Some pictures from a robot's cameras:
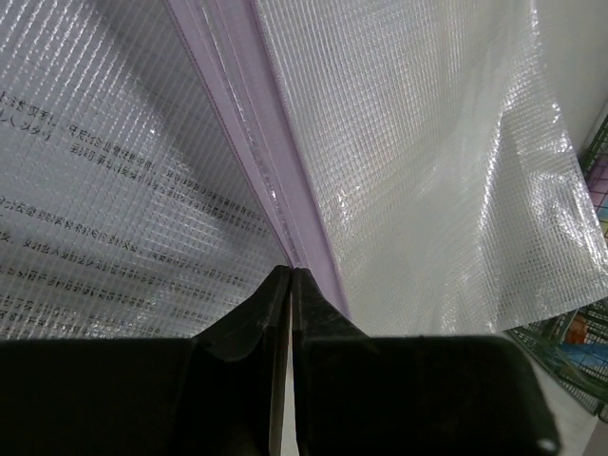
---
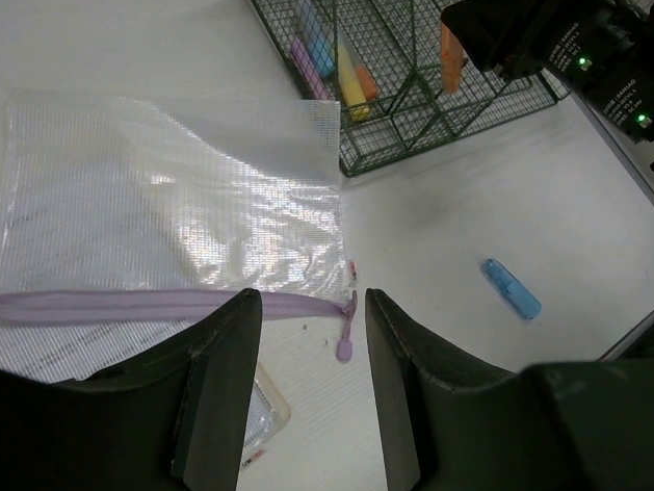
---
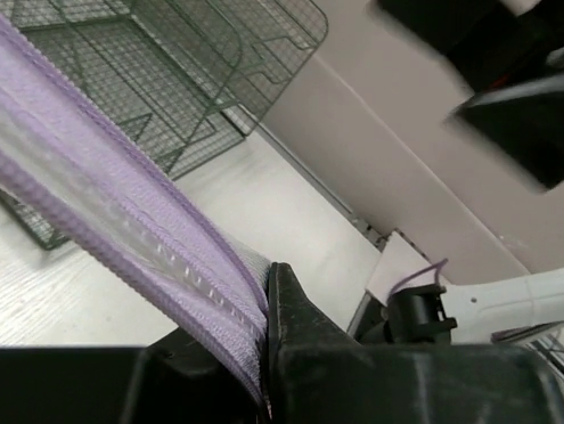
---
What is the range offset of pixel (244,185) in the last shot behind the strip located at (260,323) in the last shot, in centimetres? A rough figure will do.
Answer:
61
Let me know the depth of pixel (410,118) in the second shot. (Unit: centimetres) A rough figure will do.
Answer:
54
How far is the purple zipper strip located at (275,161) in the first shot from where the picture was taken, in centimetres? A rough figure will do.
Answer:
16
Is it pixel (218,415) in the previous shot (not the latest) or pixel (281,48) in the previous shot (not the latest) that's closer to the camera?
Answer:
pixel (218,415) in the previous shot (not the latest)
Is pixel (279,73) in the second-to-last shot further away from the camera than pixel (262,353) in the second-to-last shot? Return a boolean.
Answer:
true
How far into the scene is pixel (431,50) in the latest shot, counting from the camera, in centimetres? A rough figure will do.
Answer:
28
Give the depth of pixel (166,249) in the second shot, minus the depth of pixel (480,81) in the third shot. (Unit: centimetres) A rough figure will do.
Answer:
12
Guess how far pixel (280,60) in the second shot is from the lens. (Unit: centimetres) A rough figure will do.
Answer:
51
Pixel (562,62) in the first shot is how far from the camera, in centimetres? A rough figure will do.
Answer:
28
